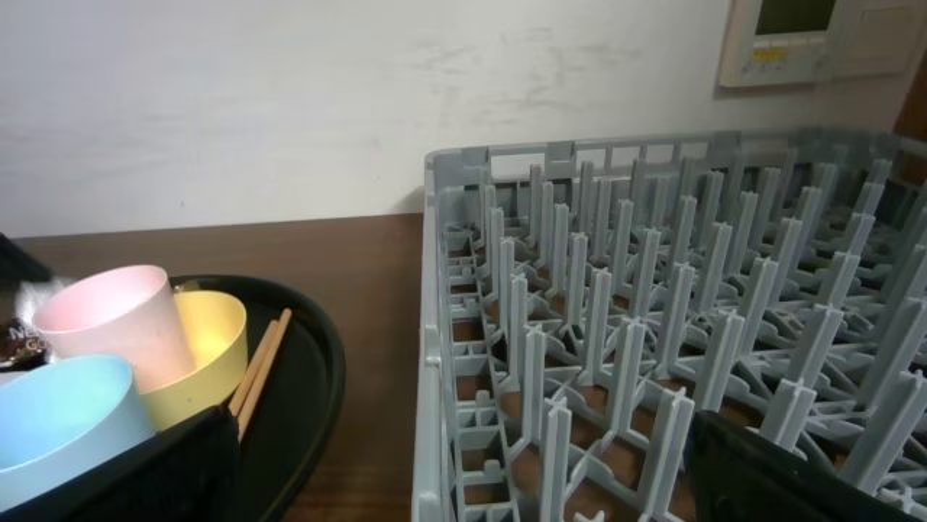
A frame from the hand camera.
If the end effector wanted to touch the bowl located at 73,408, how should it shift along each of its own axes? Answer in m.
left 0.213, down 0.109, forward 0.126

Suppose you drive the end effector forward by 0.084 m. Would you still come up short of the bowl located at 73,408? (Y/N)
Y

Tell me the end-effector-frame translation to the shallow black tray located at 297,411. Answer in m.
left 0.113, down 0.159, forward 0.179

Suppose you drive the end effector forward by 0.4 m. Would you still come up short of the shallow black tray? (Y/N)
N

